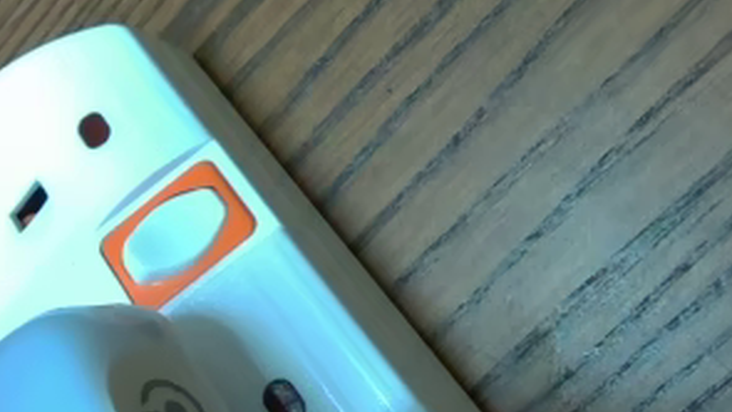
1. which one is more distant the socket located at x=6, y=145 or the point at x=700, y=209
The socket located at x=6, y=145 sits farther back.
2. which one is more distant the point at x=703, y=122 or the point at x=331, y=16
The point at x=331, y=16 sits farther back.
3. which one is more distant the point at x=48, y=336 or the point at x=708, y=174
The point at x=708, y=174 sits farther back.
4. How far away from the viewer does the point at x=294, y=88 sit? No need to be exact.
Depth: 6 in.
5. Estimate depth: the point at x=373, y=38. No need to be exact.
5 in, roughly.
